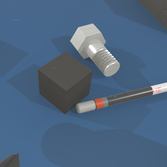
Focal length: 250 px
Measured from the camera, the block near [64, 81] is 171 mm away.
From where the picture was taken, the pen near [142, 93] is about 196 mm away.
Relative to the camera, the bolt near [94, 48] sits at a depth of 207 mm.
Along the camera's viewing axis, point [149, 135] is 179 mm out.
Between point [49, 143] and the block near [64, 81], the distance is 42 mm.
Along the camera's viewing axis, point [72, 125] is 180 mm out.
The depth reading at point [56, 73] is 175 mm.
